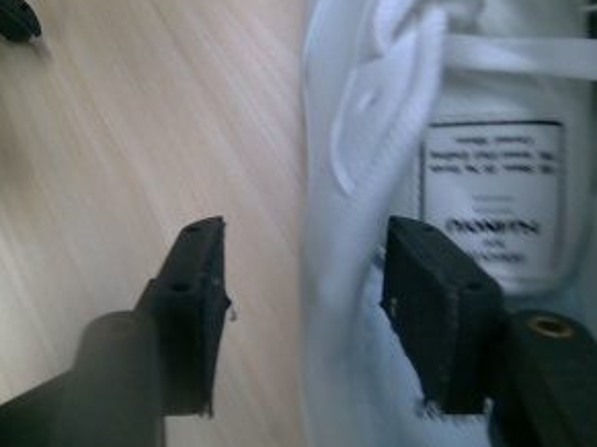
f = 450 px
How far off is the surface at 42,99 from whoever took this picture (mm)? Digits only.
197

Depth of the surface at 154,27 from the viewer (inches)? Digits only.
8.0

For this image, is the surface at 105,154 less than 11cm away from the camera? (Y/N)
N

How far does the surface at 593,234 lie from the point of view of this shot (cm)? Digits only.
17.1

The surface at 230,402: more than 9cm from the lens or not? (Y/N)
Y

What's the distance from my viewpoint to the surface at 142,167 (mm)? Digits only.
191

